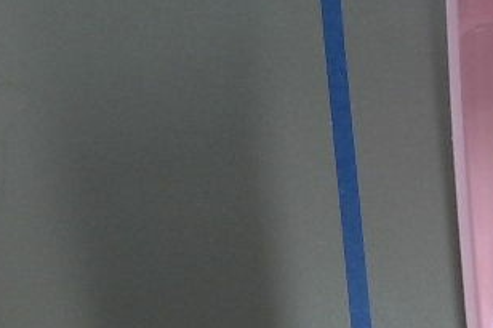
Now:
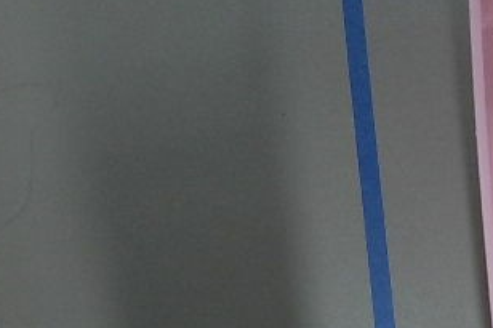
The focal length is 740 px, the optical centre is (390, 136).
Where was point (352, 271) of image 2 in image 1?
[329, 275]
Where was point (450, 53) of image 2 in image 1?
[429, 57]
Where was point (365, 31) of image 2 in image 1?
[344, 33]
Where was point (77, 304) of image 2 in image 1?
[49, 307]
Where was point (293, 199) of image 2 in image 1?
[270, 202]
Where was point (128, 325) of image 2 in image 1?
out of view
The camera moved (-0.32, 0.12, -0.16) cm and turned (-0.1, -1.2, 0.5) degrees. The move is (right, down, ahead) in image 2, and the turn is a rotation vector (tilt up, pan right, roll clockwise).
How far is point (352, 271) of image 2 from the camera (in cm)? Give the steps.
In image 1: (329, 275)
Lens distortion: small
Corrected for the turn = (329, 275) rotated by (0.1, 1.2, -0.5) degrees = (346, 274)
Shift in x = 346 - 352 = -6 px, too small to triangulate
Estimated depth: about 36.7 cm
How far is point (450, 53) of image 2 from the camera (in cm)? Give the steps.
In image 1: (429, 57)
Lens distortion: small
Corrected for the turn = (429, 57) rotated by (0.1, 1.2, -0.5) degrees = (444, 55)
Shift in x = 444 - 450 = -6 px, too small to triangulate
Estimated depth: about 36.4 cm
